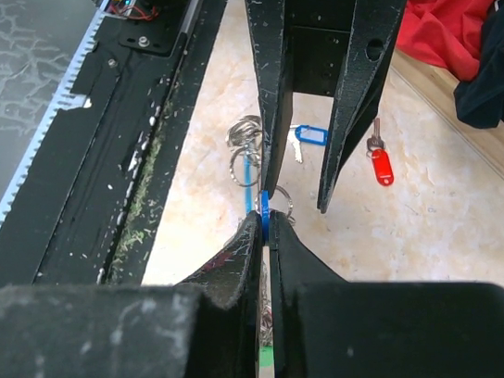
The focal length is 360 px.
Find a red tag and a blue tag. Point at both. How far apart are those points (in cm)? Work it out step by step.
Red tag: pixel (381, 158), depth ≈ 45.6 cm
Blue tag: pixel (308, 134), depth ≈ 45.9 cm
Offset across the image ≈ 9.6 cm
Depth offset = 45.9 - 45.6 = 0.3 cm
Total distance = √(offset across the image² + depth offset²) = √(9.6² + 0.3²) = 9.6 cm
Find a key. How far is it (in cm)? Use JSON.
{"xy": [298, 158], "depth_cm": 44.8}
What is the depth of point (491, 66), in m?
0.323
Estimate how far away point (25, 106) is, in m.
0.431
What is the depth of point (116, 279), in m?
0.383
